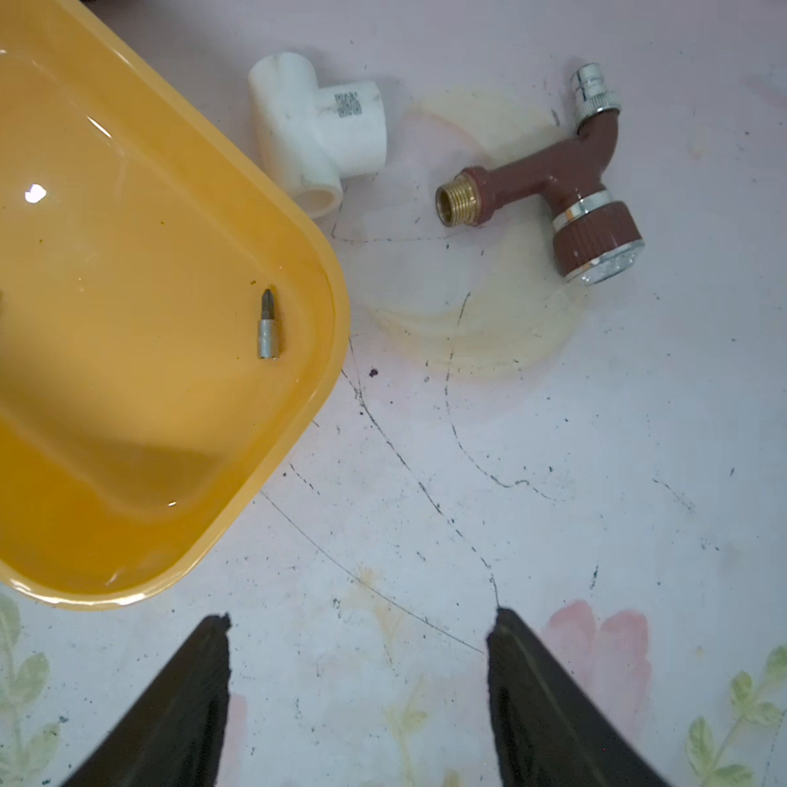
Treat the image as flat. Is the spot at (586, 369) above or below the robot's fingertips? above
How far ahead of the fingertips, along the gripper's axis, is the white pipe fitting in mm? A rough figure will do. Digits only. 163
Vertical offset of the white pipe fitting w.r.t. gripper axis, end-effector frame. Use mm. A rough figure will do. 96 up
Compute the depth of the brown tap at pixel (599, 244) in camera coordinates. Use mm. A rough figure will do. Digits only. 216
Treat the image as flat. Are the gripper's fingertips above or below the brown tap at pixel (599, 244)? below
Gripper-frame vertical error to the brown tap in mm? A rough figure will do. 49 up
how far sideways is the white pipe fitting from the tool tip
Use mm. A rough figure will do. 18 to the left
